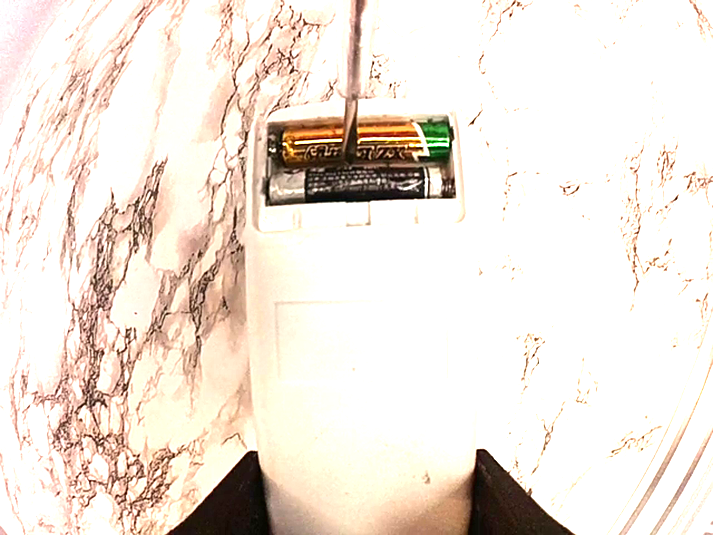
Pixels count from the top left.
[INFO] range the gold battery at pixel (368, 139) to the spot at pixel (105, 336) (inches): 10.2
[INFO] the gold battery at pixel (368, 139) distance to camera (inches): 3.3
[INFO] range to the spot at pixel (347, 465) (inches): 3.1
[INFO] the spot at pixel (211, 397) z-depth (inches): 8.6
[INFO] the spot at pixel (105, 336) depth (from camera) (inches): 9.3
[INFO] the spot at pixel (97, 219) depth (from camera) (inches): 9.5
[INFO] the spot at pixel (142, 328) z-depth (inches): 9.0
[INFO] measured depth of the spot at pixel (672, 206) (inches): 7.0
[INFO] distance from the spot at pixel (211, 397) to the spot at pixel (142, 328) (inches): 2.8
